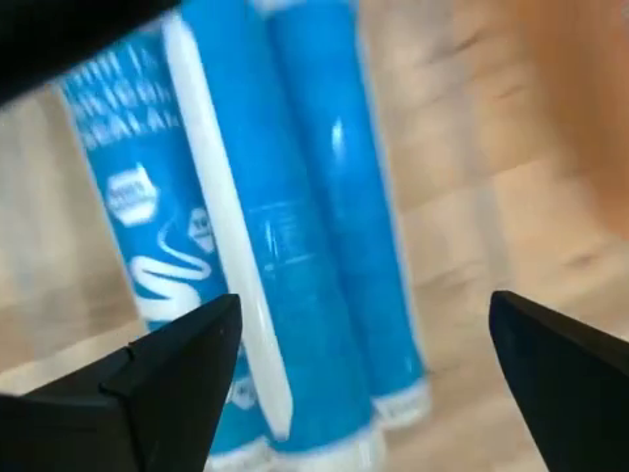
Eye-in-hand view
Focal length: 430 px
**Question:** Point (244,118) — depth in m?
**Answer:** 0.157 meters.

**Question:** The blue tubes at (288,224) is how far from the camera in m?
**Answer:** 0.157 meters, roughly.

**Question:** Say how far point (54,383) is from the blue tubes at (288,224). In m, please.
**Answer:** roughly 0.101 meters

**Question:** What is the distance between the camera and point (551,66) in m?
**Answer:** That's 0.253 meters.

**Question:** Tell me the distance from the viewpoint to point (543,320). In m, please.
**Answer:** 0.083 meters from the camera.

